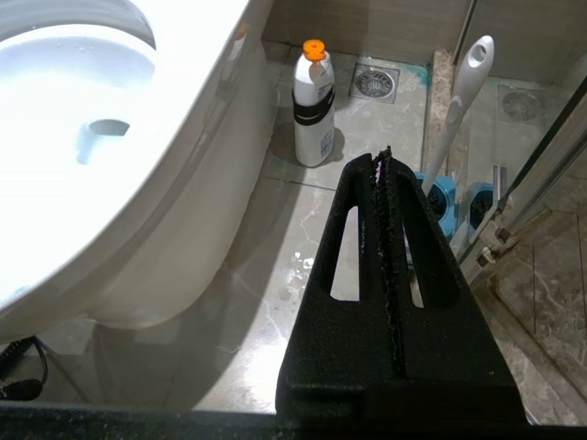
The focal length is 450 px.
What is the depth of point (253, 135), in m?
0.777
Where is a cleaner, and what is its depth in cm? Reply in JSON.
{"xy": [312, 108], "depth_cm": 71.0}
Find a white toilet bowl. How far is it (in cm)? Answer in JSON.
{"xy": [18, 142], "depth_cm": 55.7}
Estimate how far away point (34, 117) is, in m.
0.574
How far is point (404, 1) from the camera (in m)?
0.870
